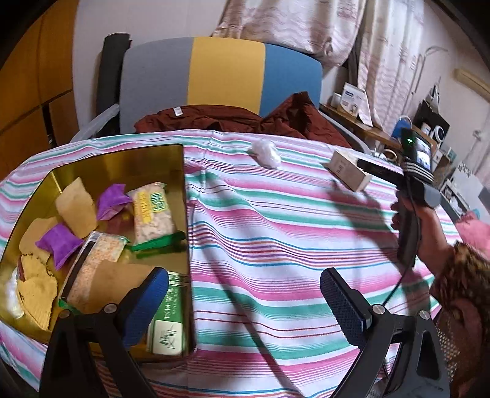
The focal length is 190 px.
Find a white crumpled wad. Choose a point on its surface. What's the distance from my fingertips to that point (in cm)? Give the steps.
Where the fingertips would meet: at (242, 263), depth ≈ 13.1 cm
White crumpled wad: at (266, 153), depth ≈ 32.9 cm
Forward = object depth - fingertip depth = 32.9 - 13.1 = 19.8 cm
Right of the fingertips ≈ 4.4 cm
Down from the fingertips ≈ -14.6 cm
Distance = sqrt(forward^2 + right^2 + down^2) = sqrt(19.8^2 + 4.4^2 + (-14.6)^2) = 25.0 cm
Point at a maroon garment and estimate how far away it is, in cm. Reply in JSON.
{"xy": [245, 118], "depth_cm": 83.1}
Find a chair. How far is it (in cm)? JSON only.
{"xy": [227, 70], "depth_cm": 72.1}
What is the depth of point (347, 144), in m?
0.723
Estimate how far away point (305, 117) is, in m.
0.747
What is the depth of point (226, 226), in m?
0.227
